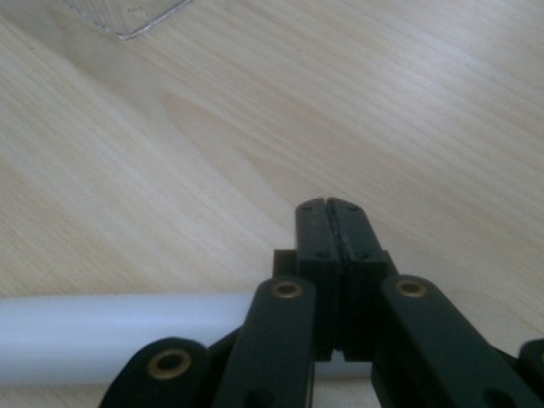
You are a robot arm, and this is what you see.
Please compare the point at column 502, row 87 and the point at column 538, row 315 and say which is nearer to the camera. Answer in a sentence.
Weighing the point at column 502, row 87 against the point at column 538, row 315 for camera distance, the nearer is the point at column 538, row 315.
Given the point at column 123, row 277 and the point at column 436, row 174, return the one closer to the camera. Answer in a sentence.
Comparing the point at column 123, row 277 with the point at column 436, row 174, the nearer to the camera is the point at column 123, row 277.
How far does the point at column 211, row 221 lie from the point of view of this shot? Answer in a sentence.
Seen from the camera, the point at column 211, row 221 lies at a depth of 14.4 centimetres.
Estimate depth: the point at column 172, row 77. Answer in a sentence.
From the viewpoint of this photo, the point at column 172, row 77 is 17.7 centimetres away.
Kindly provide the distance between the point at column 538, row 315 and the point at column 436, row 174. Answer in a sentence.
A straight line from the point at column 538, row 315 to the point at column 436, row 174 would be 6.7 centimetres long.
